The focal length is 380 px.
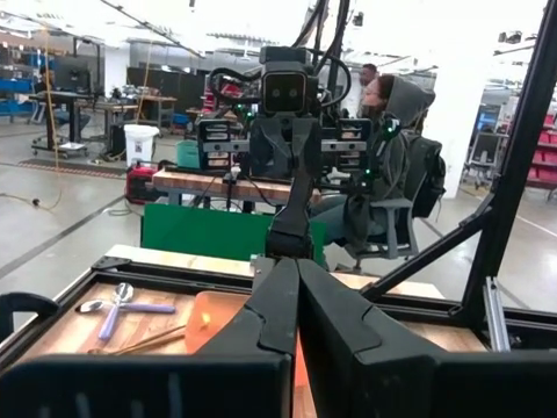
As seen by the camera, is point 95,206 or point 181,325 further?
point 95,206

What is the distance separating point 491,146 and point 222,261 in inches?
216.18

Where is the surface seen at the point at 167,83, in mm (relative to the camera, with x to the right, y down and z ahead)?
(-1522, -1724, 5091)

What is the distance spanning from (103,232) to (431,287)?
298.9 cm

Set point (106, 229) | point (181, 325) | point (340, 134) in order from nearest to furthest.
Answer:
1. point (340, 134)
2. point (181, 325)
3. point (106, 229)

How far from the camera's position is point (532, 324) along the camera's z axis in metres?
0.74

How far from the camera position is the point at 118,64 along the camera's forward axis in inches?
198.07

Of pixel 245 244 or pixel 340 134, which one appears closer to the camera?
pixel 340 134

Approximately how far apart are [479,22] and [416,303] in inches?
198.77

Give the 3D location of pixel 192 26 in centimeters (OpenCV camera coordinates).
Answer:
(-112.1, -236.2, 481.1)

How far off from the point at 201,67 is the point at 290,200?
4837mm

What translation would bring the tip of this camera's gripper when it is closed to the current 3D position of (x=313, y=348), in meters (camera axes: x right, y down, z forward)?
(0.002, 0.011, -0.027)

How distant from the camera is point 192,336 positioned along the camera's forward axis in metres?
0.57

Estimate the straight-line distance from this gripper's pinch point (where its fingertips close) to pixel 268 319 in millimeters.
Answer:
42

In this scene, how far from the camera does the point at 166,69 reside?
503.4 centimetres

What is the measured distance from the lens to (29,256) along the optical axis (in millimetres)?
2642

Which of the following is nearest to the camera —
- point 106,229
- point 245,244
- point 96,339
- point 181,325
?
point 96,339

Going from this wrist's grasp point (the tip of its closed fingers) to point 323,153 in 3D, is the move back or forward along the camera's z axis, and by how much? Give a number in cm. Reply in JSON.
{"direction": "forward", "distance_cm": 30.8}

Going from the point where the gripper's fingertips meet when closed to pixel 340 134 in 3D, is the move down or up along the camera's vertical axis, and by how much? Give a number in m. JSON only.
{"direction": "up", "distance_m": 0.101}

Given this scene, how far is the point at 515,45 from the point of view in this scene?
4941mm

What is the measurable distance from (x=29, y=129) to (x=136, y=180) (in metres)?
2.99

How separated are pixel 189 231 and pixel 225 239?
0.574 ft

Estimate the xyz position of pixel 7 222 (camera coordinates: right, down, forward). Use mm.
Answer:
(-2366, 117, 3157)

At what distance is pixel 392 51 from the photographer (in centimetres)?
486.8

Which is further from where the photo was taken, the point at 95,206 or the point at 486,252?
the point at 95,206

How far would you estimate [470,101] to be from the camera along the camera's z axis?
4849mm

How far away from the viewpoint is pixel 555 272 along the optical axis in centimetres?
338.7
